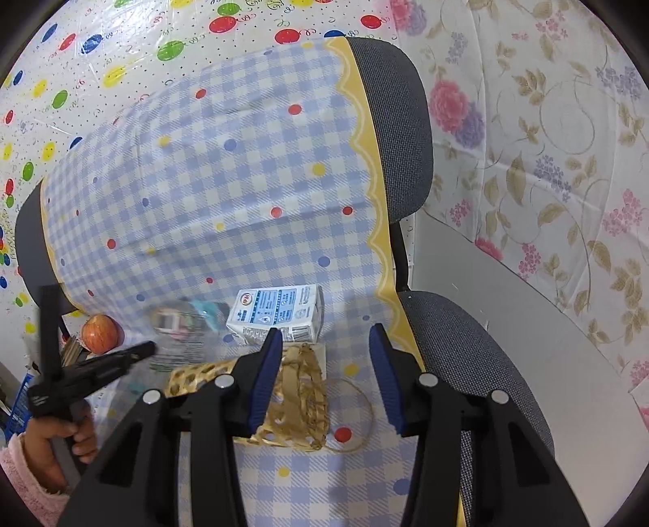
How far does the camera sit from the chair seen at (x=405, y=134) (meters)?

I'd say 0.251 m.

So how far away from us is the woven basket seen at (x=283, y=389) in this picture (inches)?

6.0 in.

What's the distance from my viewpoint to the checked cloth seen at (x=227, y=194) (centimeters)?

Roughly 27.0 cm.

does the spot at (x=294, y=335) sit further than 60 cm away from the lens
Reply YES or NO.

NO

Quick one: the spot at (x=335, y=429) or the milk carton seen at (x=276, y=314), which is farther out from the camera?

Farther: the milk carton seen at (x=276, y=314)

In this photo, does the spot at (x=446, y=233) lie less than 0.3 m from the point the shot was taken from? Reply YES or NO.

NO

